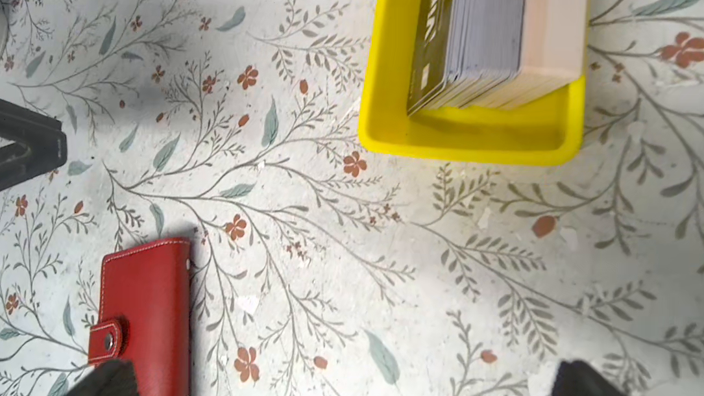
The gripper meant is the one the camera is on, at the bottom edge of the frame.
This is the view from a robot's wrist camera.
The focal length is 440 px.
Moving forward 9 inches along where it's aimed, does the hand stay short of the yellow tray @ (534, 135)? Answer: no
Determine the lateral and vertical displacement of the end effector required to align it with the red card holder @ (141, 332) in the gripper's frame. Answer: Move 4.9 inches left and 4.8 inches down.
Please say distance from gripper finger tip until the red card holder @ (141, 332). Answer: Estimated at 8.3 inches.
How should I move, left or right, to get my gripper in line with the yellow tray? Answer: I'd say right.
